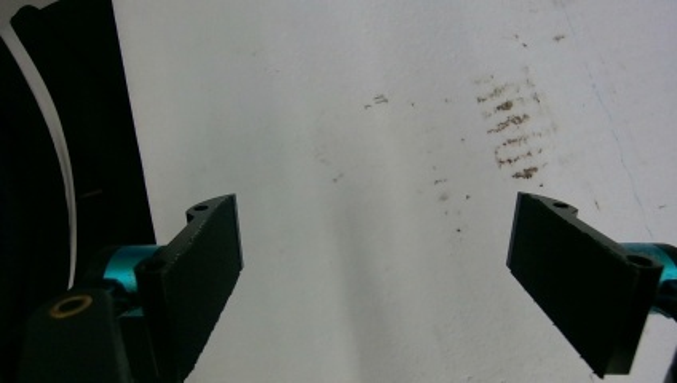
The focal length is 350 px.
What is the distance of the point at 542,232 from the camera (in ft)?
0.301

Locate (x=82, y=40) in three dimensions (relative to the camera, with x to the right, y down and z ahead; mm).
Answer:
(-252, -148, 340)

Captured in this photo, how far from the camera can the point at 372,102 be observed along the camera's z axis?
0.226m

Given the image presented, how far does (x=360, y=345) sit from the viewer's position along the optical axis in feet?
0.679

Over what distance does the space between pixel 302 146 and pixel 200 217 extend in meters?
0.143

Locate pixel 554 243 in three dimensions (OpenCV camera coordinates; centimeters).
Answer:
(5.4, 1.3, 8.6)

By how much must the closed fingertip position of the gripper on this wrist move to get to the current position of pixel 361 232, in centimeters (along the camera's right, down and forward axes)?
(0.6, 1.9, 10.3)

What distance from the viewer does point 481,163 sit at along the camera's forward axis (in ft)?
0.718

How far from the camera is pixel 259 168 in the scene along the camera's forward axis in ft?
0.732

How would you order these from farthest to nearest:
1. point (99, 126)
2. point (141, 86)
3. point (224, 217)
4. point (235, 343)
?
1. point (99, 126)
2. point (141, 86)
3. point (235, 343)
4. point (224, 217)

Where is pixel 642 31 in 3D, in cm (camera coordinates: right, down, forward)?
(20.0, -10.5, 22.7)

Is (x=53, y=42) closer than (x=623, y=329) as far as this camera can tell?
No

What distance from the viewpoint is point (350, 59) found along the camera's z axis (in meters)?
0.230

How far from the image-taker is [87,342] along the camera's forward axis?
0.167 feet

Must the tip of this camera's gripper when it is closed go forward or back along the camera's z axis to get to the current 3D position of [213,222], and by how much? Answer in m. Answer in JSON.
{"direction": "back", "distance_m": 0.025}

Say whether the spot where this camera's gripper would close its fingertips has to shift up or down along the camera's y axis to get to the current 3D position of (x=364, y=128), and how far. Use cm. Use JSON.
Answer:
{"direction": "up", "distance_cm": 4.7}

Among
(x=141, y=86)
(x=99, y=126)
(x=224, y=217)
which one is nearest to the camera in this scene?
(x=224, y=217)

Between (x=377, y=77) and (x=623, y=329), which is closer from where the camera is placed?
(x=623, y=329)

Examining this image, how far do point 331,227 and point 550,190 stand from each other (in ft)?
0.454

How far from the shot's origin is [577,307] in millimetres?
79

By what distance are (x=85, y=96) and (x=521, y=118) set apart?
37.8cm

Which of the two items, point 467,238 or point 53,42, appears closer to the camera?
point 467,238

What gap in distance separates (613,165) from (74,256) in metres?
0.432

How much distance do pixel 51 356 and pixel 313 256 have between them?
169mm

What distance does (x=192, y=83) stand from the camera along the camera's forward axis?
0.761 ft

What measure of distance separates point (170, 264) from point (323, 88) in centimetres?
18.3

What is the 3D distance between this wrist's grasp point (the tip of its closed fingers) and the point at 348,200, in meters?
0.106
